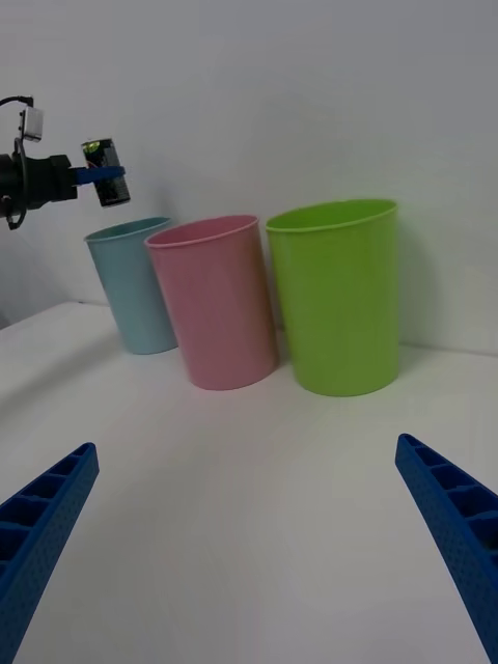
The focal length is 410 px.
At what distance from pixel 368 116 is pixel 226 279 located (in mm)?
249

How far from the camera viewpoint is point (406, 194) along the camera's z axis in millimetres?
485

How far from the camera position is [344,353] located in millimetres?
488

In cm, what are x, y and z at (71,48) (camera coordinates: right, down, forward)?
(-29.6, -49.0, 68.7)

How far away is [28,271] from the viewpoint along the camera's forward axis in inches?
48.76

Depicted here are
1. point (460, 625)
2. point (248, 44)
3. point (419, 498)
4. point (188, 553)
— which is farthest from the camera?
point (248, 44)

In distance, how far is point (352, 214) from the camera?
0.526 m

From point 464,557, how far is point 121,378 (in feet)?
2.082

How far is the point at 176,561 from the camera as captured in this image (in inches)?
14.18

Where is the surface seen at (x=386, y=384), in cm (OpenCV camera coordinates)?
(18.2, 6.3, 52.4)

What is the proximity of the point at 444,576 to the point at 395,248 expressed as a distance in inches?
12.42

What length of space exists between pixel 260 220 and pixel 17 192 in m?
0.337

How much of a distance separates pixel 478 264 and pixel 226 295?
0.995 ft

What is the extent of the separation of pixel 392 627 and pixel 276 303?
0.483 metres

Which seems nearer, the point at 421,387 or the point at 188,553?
the point at 188,553

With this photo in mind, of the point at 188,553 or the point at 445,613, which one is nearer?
the point at 445,613

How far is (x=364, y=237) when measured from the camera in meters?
0.415

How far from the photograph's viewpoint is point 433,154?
0.443 metres

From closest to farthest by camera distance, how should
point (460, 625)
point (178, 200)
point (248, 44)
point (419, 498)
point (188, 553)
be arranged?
point (419, 498), point (460, 625), point (188, 553), point (248, 44), point (178, 200)

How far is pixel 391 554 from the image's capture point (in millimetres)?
328

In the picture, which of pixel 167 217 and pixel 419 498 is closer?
pixel 419 498

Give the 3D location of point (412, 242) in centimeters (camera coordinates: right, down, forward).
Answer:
(21.2, -11.7, 51.3)

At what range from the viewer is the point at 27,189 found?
52.2 centimetres
